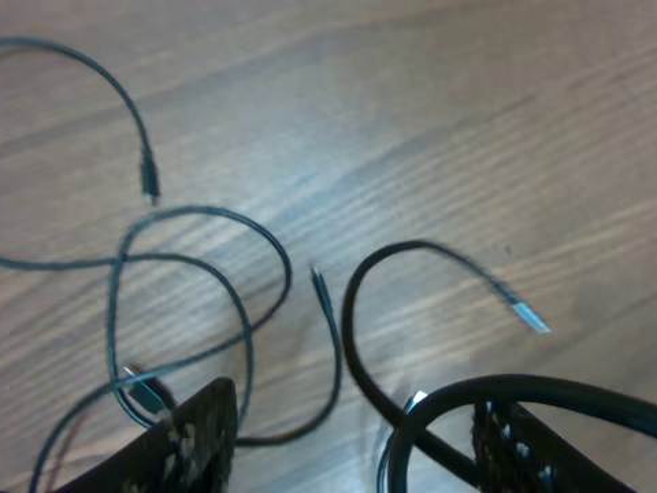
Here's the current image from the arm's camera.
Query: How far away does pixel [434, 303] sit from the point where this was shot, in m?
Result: 0.333 m
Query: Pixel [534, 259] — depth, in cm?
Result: 34.3 cm
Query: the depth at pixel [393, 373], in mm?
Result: 326 mm
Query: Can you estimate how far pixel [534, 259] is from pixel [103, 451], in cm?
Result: 34.0 cm
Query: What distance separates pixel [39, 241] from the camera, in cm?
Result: 31.4 cm
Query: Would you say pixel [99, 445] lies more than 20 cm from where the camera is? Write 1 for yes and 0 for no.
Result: 1
